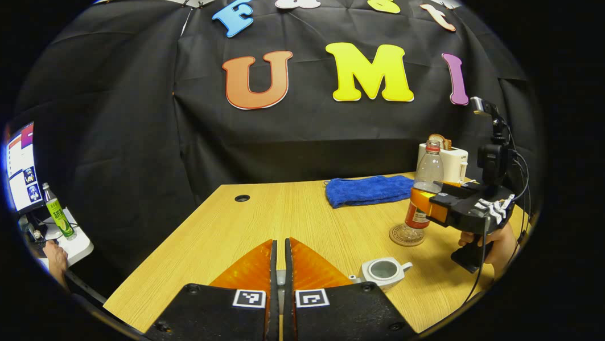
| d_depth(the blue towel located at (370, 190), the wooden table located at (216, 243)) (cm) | 20.4 |
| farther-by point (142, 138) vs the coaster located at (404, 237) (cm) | 17.9 |
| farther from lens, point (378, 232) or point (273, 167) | point (273, 167) |
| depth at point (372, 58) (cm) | 57.1 |
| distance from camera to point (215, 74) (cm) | 65.3 |
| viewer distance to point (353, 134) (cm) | 67.0 |
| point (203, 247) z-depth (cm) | 31.7 |
